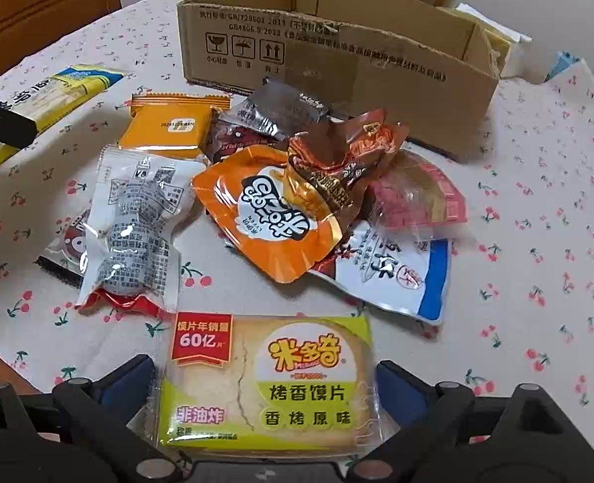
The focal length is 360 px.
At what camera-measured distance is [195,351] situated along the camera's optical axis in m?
0.124

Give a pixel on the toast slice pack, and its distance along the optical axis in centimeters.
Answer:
[268,382], 11.9 centimeters

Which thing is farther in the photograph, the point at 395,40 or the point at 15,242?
the point at 395,40

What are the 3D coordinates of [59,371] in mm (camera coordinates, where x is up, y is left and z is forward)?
(-58, 109, 136)

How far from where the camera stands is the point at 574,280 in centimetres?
20.8

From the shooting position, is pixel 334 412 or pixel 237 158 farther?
pixel 237 158

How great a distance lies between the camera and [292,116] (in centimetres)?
22.9

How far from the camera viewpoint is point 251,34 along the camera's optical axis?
0.250 metres

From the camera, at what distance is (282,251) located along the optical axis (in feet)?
0.586

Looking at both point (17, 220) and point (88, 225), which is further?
point (17, 220)

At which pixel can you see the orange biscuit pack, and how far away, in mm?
(169, 127), 212 mm

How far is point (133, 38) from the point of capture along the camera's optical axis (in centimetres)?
39.0

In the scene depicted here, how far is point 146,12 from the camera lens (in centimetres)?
47.4

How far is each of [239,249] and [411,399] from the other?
0.109m

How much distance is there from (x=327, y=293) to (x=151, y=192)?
10.5 centimetres

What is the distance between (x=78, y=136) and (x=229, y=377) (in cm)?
23.7

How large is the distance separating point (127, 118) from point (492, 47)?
46.7 cm

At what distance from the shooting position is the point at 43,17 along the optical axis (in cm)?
42.2

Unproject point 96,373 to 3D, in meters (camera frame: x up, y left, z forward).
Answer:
(-0.058, 0.089, 0.139)
